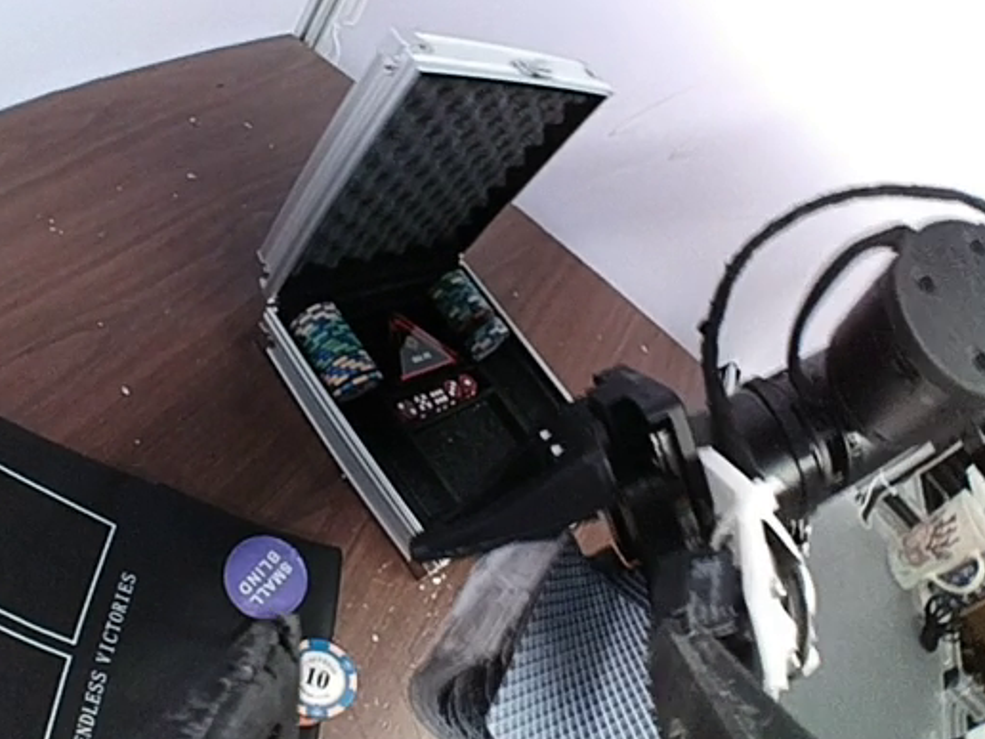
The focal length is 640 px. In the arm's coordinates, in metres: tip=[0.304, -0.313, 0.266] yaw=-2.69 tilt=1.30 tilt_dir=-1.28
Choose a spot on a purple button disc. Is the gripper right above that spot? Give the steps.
Purple button disc: at (266, 575)
Where the gripper would land: below the picture
Gap right in the picture ≈ 0.003 m
Gap up in the picture ≈ 0.106 m
Picture right, in the arm's axes = (cos(yaw), sin(yaw)) = (cos(-2.69), sin(-2.69)) = (-0.900, -0.436)
Picture up, in the arm's axes = (-sin(yaw), cos(yaw)) = (0.436, -0.900)
Move = gap right * picture right + gap up * picture up = 0.003 * (-0.900, -0.436) + 0.106 * (0.436, -0.900) = (0.044, -0.097) m
Target = tip + move = (0.304, -0.313) + (0.044, -0.097) = (0.348, -0.410) m
Length of the move = sqrt(0.044^2 + (-0.097)^2) = 0.107 m
Lined up (within 0.02 m)? 0.107 >= 0.02, so no
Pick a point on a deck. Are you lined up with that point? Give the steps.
Deck: at (596, 669)
Where the gripper would land: below the picture
Gap right in the picture ≈ 0.073 m
Gap up in the picture ≈ 0.021 m
Picture right, in the arm's axes = (cos(yaw), sin(yaw)) = (cos(-2.69), sin(-2.69)) = (-0.900, -0.436)
Picture up, in the arm's axes = (-sin(yaw), cos(yaw)) = (0.436, -0.900)
Move = gap right * picture right + gap up * picture up = 0.073 * (-0.900, -0.436) + 0.021 * (0.436, -0.900) = (-0.057, -0.051) m
Target = tip + move = (0.304, -0.313) + (-0.057, -0.051) = (0.247, -0.364) m
Length of the move = sqrt((-0.057)^2 + (-0.051)^2) = 0.076 m
Lined up (within 0.02 m)? 0.076 >= 0.02, so no
